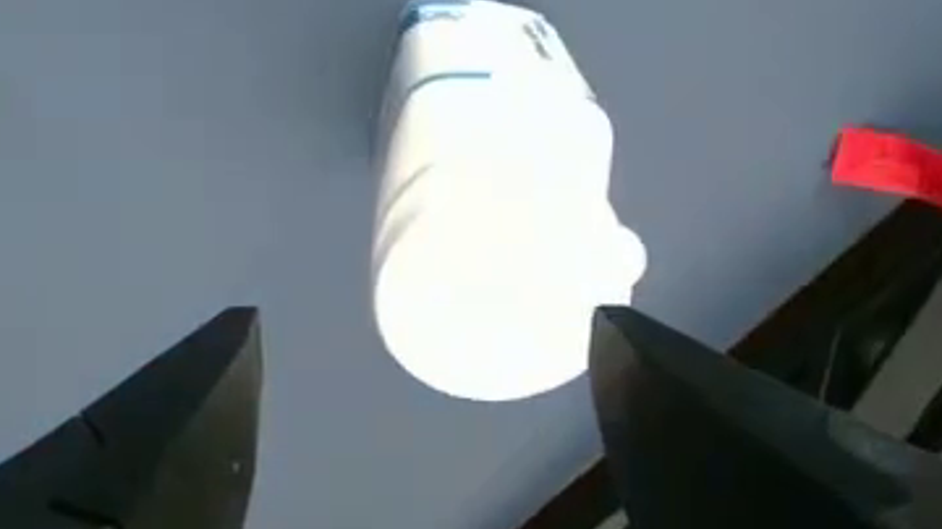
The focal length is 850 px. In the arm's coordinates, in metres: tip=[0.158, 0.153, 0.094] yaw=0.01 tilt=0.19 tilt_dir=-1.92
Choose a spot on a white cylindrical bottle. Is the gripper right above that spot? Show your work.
White cylindrical bottle: pixel (490, 226)
Where the gripper would land: (449, 251)
Offset right in the image ≈ 0.006 m
Offset up in the image ≈ 0.003 m
Image right, in the arm's axes = (cos(yaw), sin(yaw)) = (cos(0.01), sin(0.01)) = (1.000, 0.010)
Image up, in the arm's axes = (-sin(yaw), cos(yaw)) = (-0.010, 1.000)
Move = offset right × image right + offset up × image up = 0.006 × (1.000, 0.010) + 0.003 × (-0.010, 1.000) = (0.006, 0.003) m
New position = tip + move = (0.158, 0.153) + (0.006, 0.003) = (0.164, 0.156) m
Length of the move = √(0.006² + 0.003²) = 0.007 m
Lined up (within 0.02 m)? 0.007 < 0.02, so yes
